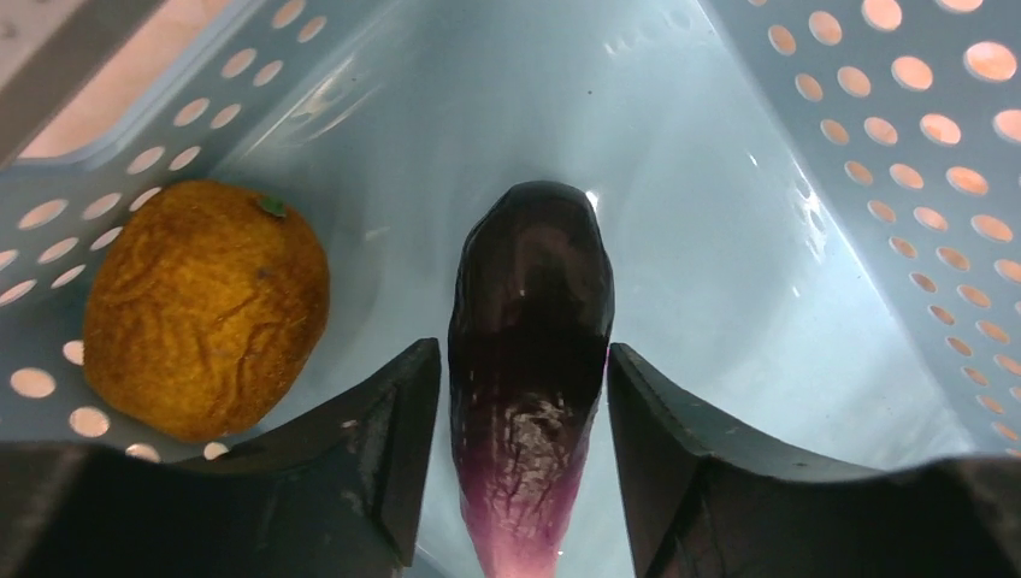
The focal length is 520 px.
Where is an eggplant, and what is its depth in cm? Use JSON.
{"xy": [531, 271], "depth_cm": 12.6}
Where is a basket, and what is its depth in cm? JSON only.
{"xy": [843, 181], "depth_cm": 15.6}
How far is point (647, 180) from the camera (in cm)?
16.1
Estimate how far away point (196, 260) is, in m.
0.11
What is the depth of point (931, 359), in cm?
18.8
